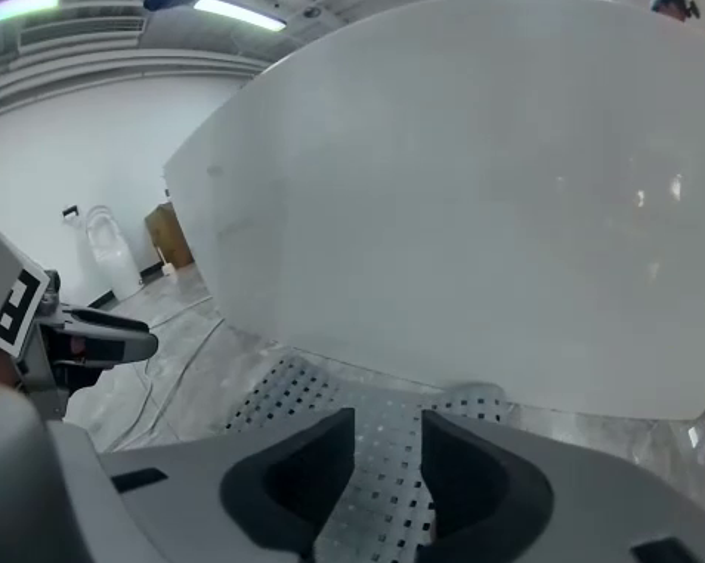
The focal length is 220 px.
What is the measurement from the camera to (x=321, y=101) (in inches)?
9.49

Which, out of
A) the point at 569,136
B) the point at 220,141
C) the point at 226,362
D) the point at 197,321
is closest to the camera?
the point at 569,136

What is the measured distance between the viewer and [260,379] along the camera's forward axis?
0.492 m

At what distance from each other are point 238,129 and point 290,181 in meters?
0.142

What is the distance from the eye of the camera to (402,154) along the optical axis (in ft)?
0.748

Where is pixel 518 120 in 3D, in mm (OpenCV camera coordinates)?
(146, -157, 151)

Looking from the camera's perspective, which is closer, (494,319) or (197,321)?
(494,319)

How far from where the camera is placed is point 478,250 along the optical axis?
232mm

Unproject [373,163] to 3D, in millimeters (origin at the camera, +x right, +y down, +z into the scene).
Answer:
(21, -140, 250)

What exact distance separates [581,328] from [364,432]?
35.9 cm

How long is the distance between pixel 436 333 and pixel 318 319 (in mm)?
242

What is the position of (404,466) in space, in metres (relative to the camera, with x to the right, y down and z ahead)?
(0.065, 0.265, 0.252)

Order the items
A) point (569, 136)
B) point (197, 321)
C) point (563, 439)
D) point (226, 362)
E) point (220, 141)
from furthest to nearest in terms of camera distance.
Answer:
1. point (197, 321)
2. point (226, 362)
3. point (220, 141)
4. point (563, 439)
5. point (569, 136)

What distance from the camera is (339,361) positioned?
0.489 m

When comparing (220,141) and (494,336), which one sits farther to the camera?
(220,141)

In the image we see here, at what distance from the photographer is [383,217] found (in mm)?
278

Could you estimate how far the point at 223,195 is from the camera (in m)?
0.427

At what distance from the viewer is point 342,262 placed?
1.149 feet

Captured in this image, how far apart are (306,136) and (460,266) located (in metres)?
0.262

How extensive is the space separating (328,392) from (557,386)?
0.407 metres

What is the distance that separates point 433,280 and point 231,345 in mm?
638

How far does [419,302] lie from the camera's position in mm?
308

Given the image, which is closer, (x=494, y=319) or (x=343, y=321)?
(x=494, y=319)
